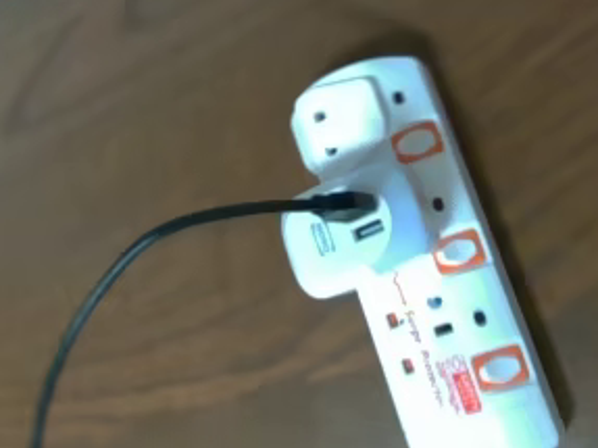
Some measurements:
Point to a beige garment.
Not in this picture
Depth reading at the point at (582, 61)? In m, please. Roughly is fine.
0.31
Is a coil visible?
No
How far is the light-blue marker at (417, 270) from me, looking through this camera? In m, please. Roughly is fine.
Not found
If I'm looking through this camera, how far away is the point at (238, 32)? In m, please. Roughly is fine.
0.40
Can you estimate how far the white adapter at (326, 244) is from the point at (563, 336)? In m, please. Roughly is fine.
0.11
